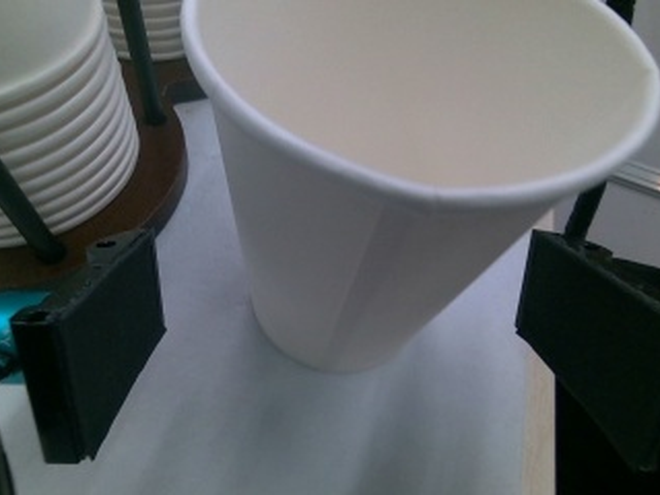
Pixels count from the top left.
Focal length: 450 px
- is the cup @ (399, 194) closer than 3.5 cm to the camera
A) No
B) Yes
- A)
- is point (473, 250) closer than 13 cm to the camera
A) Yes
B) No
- A)
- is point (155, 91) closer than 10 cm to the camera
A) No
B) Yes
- A)
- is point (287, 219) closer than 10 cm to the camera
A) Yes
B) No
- A)
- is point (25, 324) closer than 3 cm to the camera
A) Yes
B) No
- B)
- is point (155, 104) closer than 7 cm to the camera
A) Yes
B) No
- B)
